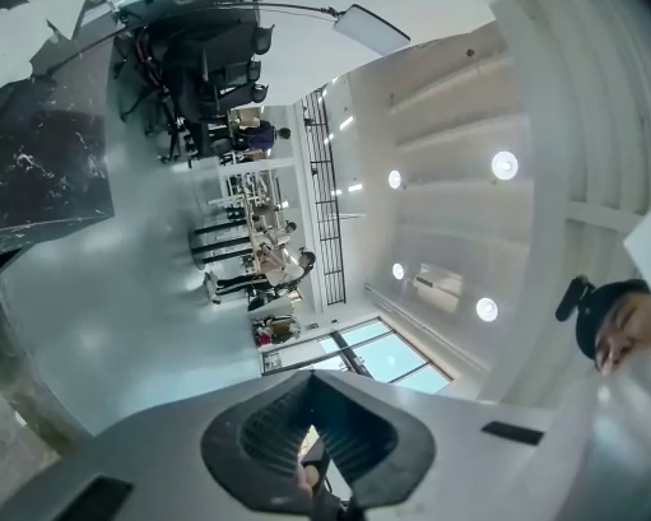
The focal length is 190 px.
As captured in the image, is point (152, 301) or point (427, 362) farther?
point (427, 362)

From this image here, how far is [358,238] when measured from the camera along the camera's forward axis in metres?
7.136

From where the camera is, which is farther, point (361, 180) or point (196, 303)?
point (361, 180)

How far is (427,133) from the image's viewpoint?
5.102m

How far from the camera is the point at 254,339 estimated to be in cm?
530.5

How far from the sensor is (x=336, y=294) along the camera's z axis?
727.2 cm

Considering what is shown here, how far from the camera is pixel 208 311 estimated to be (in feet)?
7.300

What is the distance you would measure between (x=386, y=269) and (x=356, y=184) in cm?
346.4

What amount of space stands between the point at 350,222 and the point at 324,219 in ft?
3.369

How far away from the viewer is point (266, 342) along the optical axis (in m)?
5.433

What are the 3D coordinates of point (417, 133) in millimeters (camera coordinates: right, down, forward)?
(2964, -4086, 5416)

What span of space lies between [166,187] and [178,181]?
0.473m

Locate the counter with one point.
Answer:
(0, 176)

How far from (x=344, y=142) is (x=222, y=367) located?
23.709 feet

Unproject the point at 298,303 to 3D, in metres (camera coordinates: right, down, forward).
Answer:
(-1.066, 1.744, 7.572)

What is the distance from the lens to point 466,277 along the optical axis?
15.818ft

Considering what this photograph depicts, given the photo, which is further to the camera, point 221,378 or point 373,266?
point 373,266

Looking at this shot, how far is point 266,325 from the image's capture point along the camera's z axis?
569.3cm
